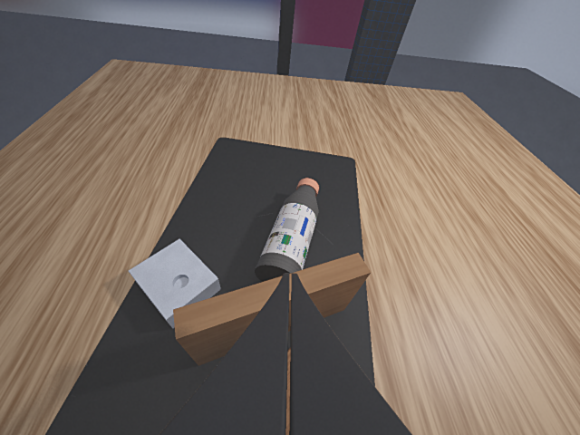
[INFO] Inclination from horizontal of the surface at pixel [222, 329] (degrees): 90 degrees
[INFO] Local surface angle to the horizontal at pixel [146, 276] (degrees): 0 degrees
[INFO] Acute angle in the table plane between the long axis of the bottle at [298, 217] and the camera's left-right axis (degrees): 74 degrees
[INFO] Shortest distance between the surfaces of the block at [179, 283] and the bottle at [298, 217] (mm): 37 millimeters
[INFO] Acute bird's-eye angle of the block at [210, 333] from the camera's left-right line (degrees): 21 degrees
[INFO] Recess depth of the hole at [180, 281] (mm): 7 millimeters
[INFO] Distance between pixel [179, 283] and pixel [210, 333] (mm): 94 millimeters
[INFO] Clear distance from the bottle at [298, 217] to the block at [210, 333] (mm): 13 millimeters
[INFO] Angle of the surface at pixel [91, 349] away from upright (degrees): 86 degrees
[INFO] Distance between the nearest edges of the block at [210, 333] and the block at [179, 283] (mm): 25 millimeters
